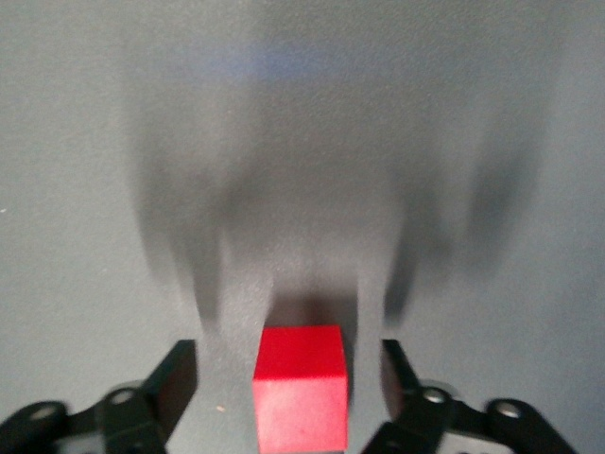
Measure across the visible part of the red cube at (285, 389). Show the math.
Actual size ≈ 3.3 cm
Opposite edges: (252, 390), (346, 388)
Apparent size = √((346 − 252)² + (390 − 388)²) = 94 px
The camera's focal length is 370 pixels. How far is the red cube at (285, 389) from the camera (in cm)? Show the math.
Distance = focal length × actual size / apparent size = 370 × 3.3 / 94 = 13.0 cm
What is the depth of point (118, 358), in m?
0.164
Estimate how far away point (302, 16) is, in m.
0.113
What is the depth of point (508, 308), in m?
0.154
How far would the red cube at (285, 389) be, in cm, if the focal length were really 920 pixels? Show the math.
Distance = focal length × actual size / apparent size = 920 × 3.3 / 94 = 32.3 cm
